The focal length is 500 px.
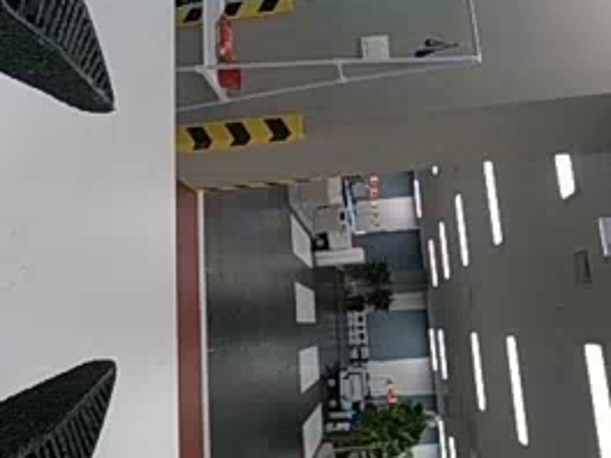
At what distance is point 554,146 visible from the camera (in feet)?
8.99

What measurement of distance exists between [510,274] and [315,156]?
13.880ft

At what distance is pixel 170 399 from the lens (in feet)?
2.09

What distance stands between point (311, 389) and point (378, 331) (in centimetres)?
305.6

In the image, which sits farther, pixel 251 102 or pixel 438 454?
pixel 438 454

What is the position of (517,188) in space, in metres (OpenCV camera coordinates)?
(2.324, -0.446, 5.471)

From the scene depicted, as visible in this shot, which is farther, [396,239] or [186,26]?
[396,239]

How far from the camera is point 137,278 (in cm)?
58.4

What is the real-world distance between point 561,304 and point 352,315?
6150 mm

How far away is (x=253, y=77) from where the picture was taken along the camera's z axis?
93.62 inches

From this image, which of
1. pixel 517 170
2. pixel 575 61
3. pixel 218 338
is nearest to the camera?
pixel 575 61

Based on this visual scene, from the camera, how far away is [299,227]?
304.36 inches

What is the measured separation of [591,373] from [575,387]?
49.2cm

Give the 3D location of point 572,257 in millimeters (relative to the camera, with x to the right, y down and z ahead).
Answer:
(2177, 235, 4039)

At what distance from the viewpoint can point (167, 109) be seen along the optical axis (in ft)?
2.31

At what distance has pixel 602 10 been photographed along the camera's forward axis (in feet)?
7.20

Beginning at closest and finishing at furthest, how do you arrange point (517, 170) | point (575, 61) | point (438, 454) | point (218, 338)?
point (575, 61)
point (218, 338)
point (517, 170)
point (438, 454)

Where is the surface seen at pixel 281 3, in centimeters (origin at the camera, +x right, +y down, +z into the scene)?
(-11.8, -110.0, 245.1)

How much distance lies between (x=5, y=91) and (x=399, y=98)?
2018 mm

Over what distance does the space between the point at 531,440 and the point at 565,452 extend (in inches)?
45.53

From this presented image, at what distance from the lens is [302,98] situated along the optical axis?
230.9 cm

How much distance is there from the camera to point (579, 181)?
3.80 metres
